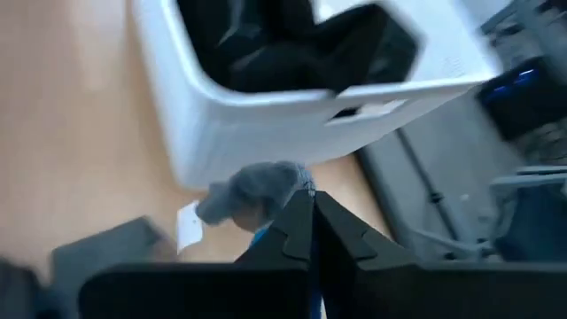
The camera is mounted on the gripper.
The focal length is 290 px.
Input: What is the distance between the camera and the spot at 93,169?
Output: Roughly 0.314 m from the viewpoint.
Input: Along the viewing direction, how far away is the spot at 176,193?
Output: Approximately 0.340 m.
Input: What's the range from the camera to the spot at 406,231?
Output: It's 0.452 m away.
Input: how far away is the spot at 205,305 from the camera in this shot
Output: The spot at 205,305 sits about 0.034 m away.
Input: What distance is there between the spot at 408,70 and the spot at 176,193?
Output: Roughly 0.278 m.
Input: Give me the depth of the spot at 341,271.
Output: The spot at 341,271 sits about 0.069 m away.
